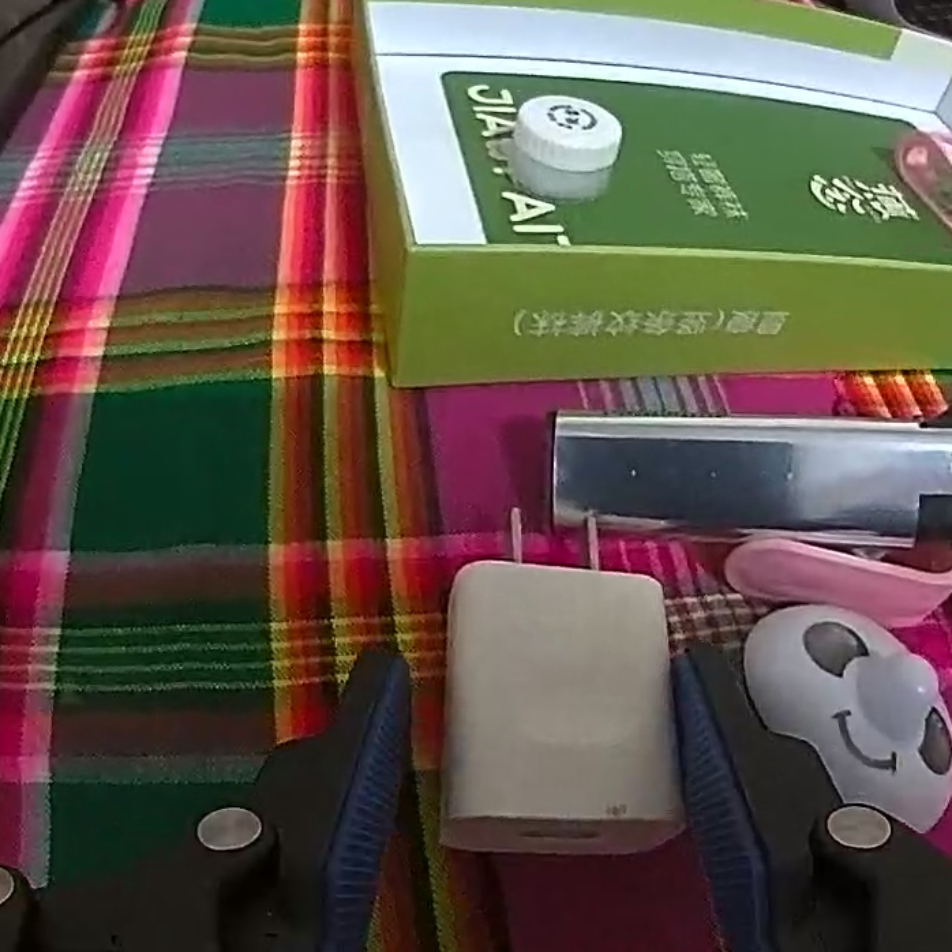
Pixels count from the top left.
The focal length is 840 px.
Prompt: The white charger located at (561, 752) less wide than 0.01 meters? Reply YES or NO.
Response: NO

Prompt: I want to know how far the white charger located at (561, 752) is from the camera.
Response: 11 centimeters.

